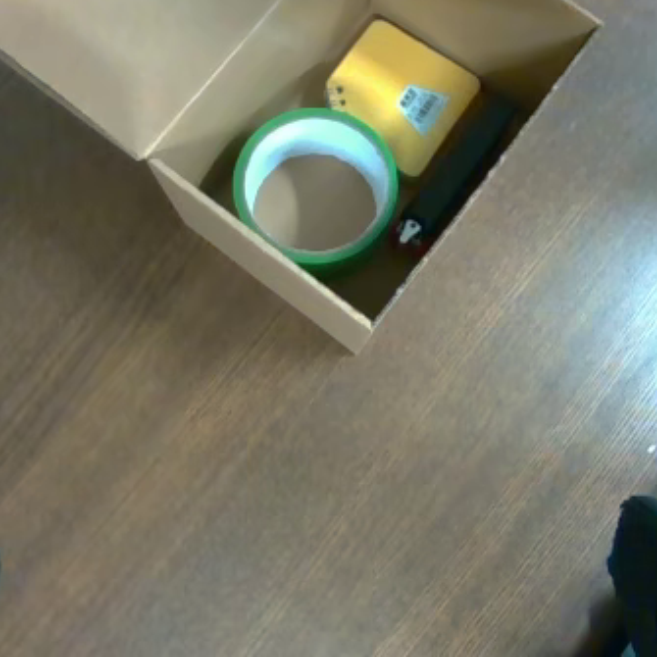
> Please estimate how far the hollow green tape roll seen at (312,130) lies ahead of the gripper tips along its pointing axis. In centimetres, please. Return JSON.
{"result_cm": 30.1}
